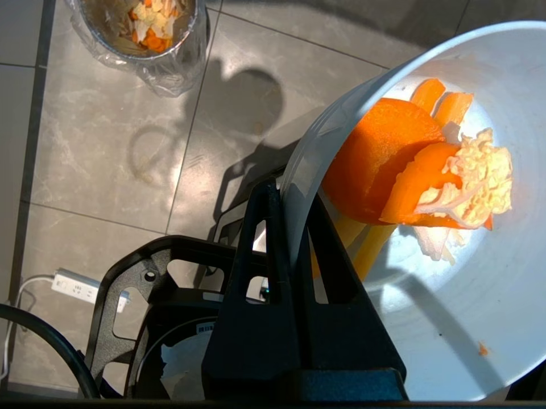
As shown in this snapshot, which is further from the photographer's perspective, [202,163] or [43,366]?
[43,366]

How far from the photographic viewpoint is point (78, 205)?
3.227 feet

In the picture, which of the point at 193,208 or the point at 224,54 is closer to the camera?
the point at 224,54

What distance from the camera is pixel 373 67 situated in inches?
38.86

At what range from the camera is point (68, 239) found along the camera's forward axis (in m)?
1.008

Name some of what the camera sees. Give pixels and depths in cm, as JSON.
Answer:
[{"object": "floor", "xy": [115, 171], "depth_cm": 96.9}, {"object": "bagged metal bin", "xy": [143, 39], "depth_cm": 82.7}]

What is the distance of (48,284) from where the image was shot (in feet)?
3.409

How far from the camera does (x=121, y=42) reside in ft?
2.378

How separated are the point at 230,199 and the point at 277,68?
0.370m

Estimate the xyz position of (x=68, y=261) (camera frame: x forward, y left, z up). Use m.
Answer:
(1.028, 0.592, -0.164)

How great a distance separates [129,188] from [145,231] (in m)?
0.131

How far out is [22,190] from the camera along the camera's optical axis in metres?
0.946

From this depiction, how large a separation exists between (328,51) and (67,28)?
2.091 feet

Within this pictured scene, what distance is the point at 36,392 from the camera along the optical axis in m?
1.134

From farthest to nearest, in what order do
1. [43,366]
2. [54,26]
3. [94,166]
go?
[43,366]
[94,166]
[54,26]

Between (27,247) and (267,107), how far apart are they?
77.7cm

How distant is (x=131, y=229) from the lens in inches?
40.38

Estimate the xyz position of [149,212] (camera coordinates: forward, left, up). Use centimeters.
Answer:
(101.9, 34.7, -2.3)
